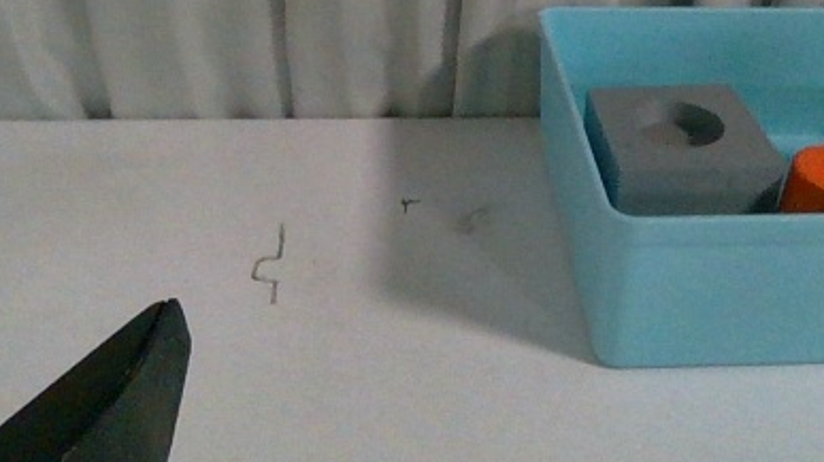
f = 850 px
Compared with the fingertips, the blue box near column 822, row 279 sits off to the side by 17 centimetres right.
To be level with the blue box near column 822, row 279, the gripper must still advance 24 centimetres.
